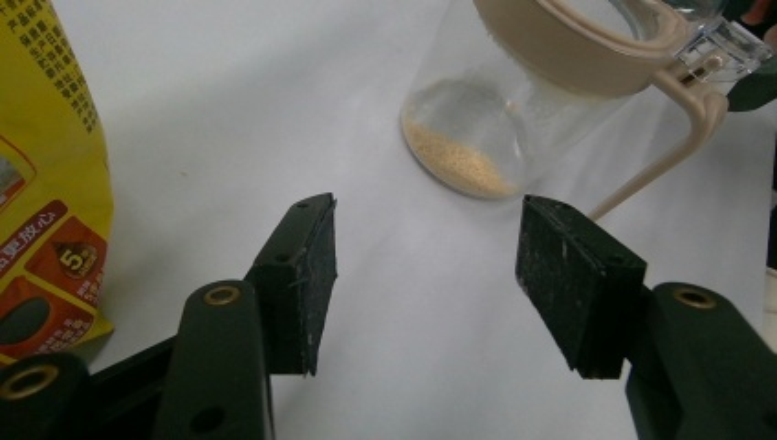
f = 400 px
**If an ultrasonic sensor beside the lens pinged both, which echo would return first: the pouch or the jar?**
the pouch

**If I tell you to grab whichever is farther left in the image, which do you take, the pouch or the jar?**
the pouch

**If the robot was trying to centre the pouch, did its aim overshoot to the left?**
no

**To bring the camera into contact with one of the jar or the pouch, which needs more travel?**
the jar

